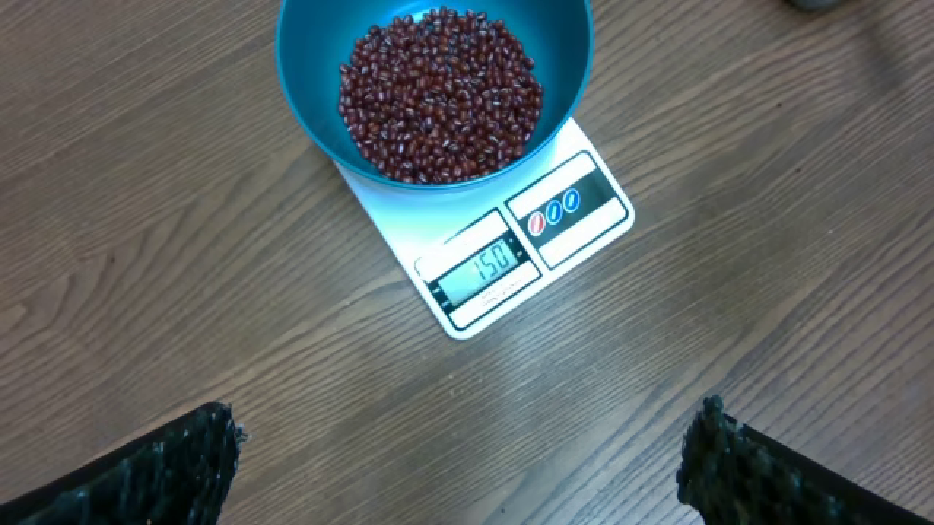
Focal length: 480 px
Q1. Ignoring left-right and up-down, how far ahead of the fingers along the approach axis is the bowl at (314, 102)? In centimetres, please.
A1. 21.5 cm.

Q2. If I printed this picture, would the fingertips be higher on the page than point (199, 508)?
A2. Yes.

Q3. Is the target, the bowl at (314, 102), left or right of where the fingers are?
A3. Left.

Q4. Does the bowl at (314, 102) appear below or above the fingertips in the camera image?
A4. Above.

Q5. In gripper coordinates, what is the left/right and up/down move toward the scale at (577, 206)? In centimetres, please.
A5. Right by 7.3 cm and down by 3.3 cm.

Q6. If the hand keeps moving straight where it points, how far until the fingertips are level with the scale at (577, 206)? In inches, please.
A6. 9.2 in.

